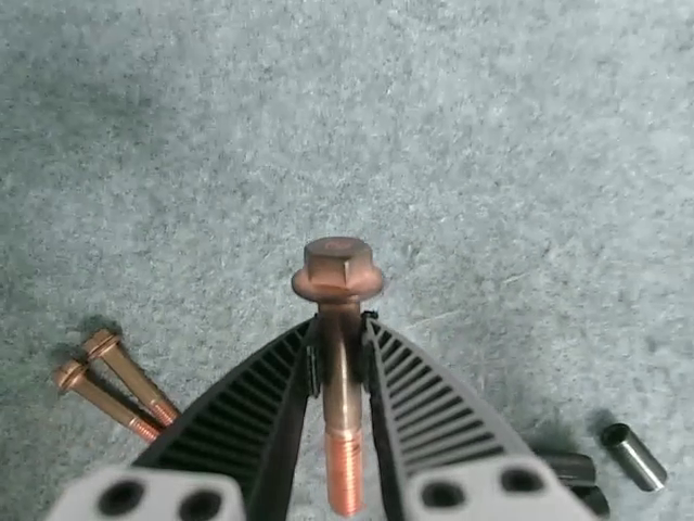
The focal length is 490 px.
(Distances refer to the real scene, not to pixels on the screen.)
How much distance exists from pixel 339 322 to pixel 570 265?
20.9cm

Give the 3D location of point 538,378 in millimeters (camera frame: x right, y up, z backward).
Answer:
(108, -67, -279)

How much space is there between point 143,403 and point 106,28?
0.673ft

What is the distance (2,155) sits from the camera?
26.3cm

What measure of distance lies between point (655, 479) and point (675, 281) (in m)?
0.112

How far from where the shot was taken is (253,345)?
26.7 cm

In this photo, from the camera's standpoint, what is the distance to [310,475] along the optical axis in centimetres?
26.4

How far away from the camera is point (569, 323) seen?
0.283 metres

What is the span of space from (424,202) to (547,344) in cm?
10.7

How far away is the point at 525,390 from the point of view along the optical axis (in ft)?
0.912

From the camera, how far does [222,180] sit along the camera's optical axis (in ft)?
0.893

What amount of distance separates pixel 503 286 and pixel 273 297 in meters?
0.131

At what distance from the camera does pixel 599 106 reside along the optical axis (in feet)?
0.967

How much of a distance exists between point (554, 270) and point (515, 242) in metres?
0.028

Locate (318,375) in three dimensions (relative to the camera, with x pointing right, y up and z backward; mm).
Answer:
(-8, -29, -125)

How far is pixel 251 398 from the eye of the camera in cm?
10.2

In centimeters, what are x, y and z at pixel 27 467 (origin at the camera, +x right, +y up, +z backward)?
(-16.6, -10.7, -25.3)

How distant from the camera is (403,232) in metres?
0.279
